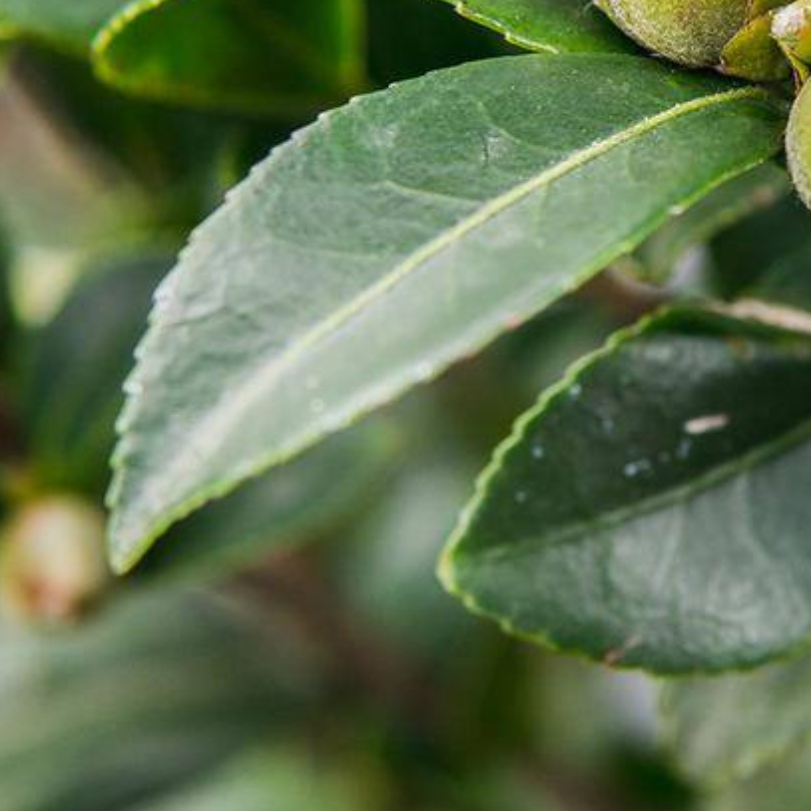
**Question:** Estimate how far from the lens the green leaf at <403, 254> is. Answer in mm. A rough figure will do.
**Answer:** 183 mm

**Question:** How far is the small bud cluster at <770, 32> from where the picture was taken in mm? A rough figure will do.
**Answer:** 199 mm

